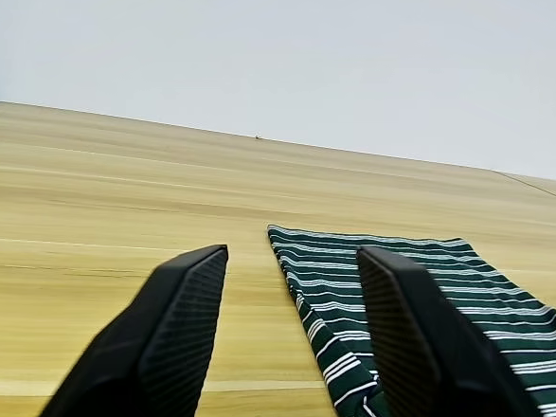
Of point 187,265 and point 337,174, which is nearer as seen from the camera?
point 187,265

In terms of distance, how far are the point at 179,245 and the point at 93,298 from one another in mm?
94

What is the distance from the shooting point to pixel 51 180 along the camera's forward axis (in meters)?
0.383

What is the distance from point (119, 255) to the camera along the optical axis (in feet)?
0.895

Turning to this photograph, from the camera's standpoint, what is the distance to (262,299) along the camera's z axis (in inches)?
9.98

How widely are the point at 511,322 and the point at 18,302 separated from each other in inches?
17.02

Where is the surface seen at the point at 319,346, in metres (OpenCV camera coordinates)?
(0.031, 0.103, 0.208)

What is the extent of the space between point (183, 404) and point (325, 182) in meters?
0.534

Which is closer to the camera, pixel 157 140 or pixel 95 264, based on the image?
pixel 95 264

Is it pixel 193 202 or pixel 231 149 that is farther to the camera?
pixel 231 149

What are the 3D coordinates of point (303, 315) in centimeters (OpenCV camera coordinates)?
(2.2, 9.0, 23.6)

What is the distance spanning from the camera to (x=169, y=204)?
0.380 meters

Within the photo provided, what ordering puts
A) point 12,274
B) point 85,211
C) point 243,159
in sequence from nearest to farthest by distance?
point 12,274 < point 85,211 < point 243,159

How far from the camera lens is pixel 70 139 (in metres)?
0.536

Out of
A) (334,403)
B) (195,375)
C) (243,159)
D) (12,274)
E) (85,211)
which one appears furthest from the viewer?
(243,159)

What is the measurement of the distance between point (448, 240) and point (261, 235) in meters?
0.284

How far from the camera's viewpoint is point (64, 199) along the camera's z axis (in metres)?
0.346

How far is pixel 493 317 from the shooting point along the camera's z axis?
0.278 m

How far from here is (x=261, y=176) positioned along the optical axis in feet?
1.777

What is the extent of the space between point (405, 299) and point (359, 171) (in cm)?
64.8

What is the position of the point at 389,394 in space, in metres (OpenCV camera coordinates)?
(0.028, 0.047, 0.069)

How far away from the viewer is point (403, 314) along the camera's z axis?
61 mm
